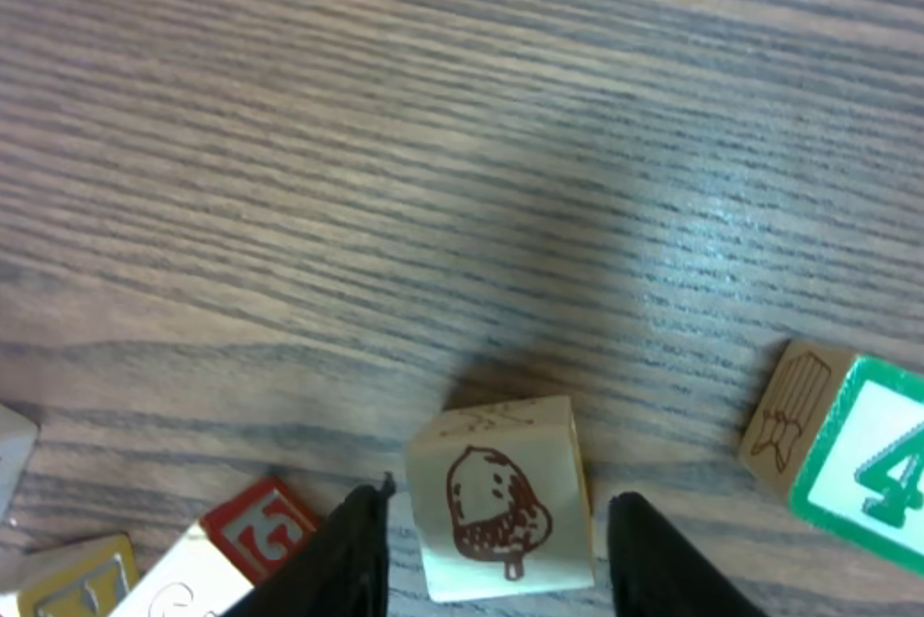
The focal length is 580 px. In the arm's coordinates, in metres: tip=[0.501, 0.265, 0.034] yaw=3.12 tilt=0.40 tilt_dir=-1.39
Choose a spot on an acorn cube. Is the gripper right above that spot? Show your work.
Acorn cube: pixel (490, 489)
Where the gripper would land: (513, 505)
Gap right in the picture ≈ -0.004 m
Gap up in the picture ≈ 0.003 m
Picture right, in the arm's axes = (cos(yaw), sin(yaw)) = (cos(3.12), sin(3.12)) = (-1.000, 0.022)
Picture up, in the arm's axes = (-sin(yaw), cos(yaw)) = (-0.022, -1.000)
Move = gap right × picture right + gap up × picture up = -0.004 × (-1.000, 0.022) + 0.003 × (-0.022, -1.000) = (0.004, -0.003) m
Goal = tip + move = (0.501, 0.265) + (0.004, -0.003) = (0.505, 0.262) m
Length of the move = √(0.004² + (-0.003)²) = 0.005 m
Lined up (within 0.02 m)? 0.005 < 0.02, so yes
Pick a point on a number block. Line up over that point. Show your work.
Number block: pixel (887, 465)
Where the gripper would land: (513, 505)
Gap right in the picture ≈ 0.062 m
Gap up in the picture ≈ 0.009 m
Picture right, in the arm's axes = (cos(yaw), sin(yaw)) = (cos(3.12), sin(3.12)) = (-1.000, 0.022)
Picture up, in the arm's axes = (-sin(yaw), cos(yaw)) = (-0.022, -1.000)
Move = gap right × picture right + gap up × picture up = 0.062 × (-1.000, 0.022) + 0.009 × (-0.022, -1.000) = (-0.062, -0.008) m
Goal = tip + move = (0.501, 0.265) + (-0.062, -0.008) = (0.439, 0.257) m
Length of the move = √((-0.062)² + (-0.008)²) = 0.063 m
Lined up before the move (within 0.02 m)? 0.063 ≥ 0.02, so no
